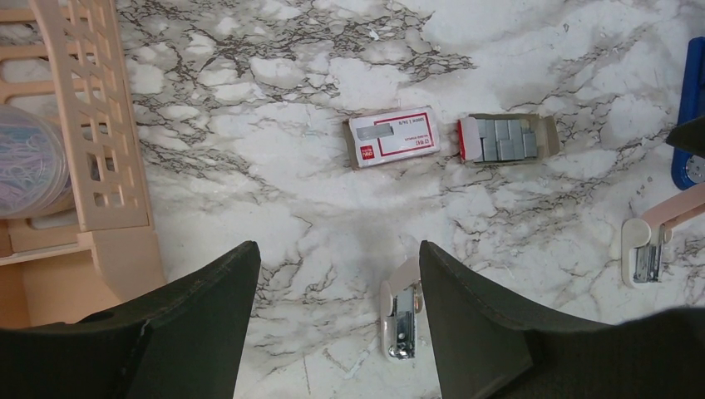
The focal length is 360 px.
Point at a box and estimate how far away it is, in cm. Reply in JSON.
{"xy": [392, 136], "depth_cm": 27.2}
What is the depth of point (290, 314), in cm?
26.8
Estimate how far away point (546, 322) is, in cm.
6.6
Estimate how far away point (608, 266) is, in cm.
33.2
